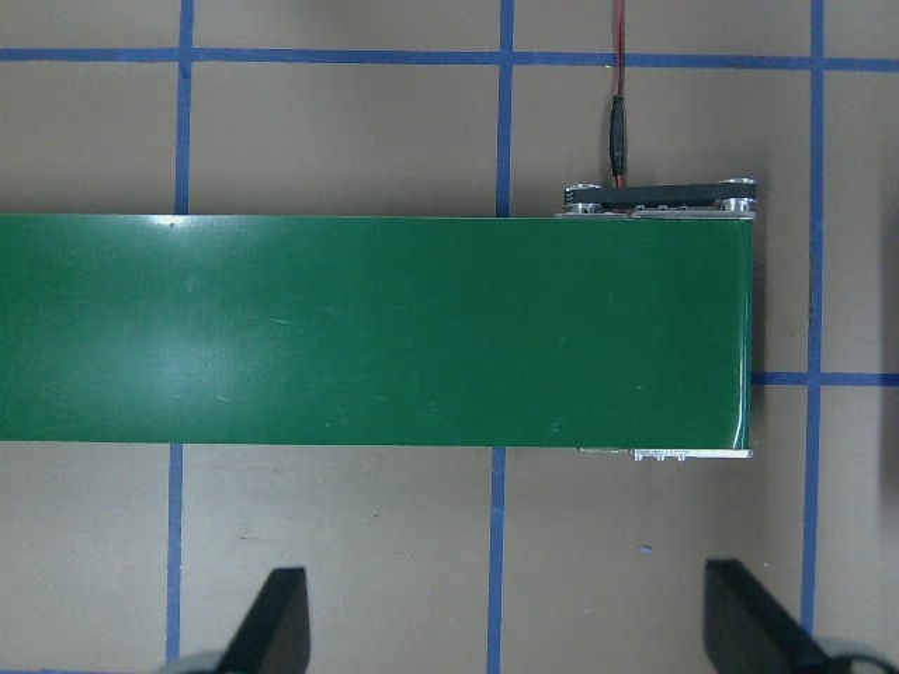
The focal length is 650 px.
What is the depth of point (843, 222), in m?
0.48
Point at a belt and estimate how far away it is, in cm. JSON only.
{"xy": [372, 330], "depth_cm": 41.9}
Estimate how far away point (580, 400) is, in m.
0.42
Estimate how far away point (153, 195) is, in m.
0.48
